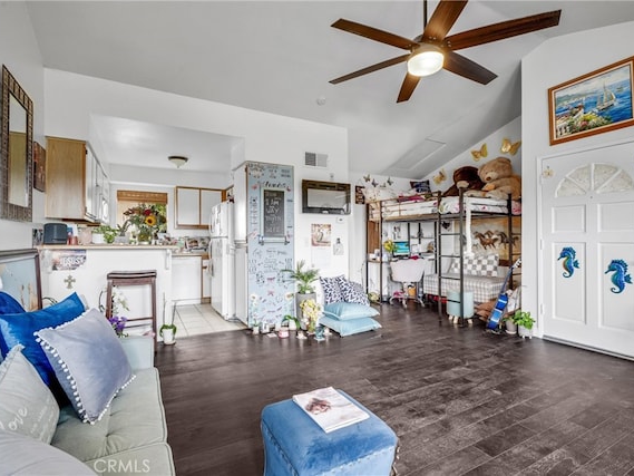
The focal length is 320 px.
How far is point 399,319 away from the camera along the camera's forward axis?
4831mm

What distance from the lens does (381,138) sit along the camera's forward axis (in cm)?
534

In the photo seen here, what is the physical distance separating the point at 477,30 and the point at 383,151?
337 centimetres

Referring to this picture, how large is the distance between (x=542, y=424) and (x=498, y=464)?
0.60 meters

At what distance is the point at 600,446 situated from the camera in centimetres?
188

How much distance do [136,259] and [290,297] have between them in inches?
77.0

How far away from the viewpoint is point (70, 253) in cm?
328

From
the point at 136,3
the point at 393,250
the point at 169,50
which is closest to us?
the point at 136,3

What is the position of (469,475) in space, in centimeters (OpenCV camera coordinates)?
(76, 118, 163)

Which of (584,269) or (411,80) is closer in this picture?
(411,80)

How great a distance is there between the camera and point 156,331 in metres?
3.50

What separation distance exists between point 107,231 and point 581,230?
5.14 m

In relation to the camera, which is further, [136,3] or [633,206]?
[633,206]

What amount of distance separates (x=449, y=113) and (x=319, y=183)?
7.36 feet

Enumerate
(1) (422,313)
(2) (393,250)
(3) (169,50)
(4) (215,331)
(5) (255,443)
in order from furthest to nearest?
1. (2) (393,250)
2. (1) (422,313)
3. (4) (215,331)
4. (3) (169,50)
5. (5) (255,443)

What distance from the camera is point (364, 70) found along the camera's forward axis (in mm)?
2730

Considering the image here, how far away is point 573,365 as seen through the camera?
309cm

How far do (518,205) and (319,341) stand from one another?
3649 mm

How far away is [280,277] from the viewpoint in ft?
14.5

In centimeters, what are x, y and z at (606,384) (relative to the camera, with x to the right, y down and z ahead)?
(234, 118, 270)

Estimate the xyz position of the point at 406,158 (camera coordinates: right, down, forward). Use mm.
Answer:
(1642, -1466, 6058)

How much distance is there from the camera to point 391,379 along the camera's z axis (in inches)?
108

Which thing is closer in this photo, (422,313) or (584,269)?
(584,269)
